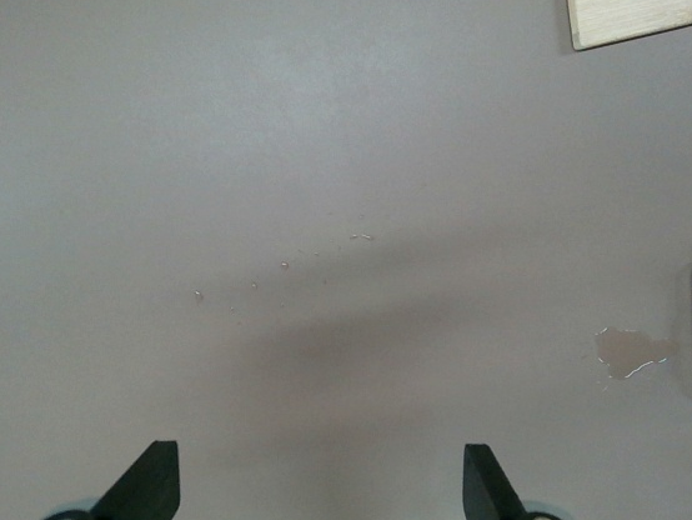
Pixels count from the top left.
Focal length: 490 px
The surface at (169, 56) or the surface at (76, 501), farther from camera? The surface at (76, 501)
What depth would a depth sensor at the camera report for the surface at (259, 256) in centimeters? 53.8 cm
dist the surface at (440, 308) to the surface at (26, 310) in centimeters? 46.8 cm
